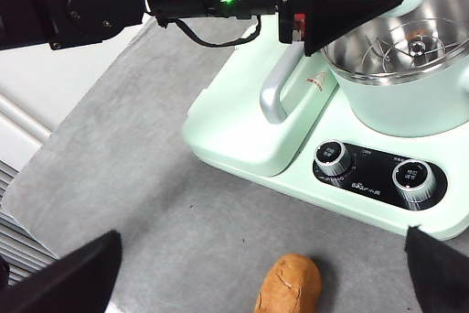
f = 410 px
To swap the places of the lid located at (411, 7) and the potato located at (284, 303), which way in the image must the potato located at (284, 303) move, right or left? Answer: right
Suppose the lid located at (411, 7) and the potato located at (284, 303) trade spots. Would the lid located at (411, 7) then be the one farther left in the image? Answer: yes
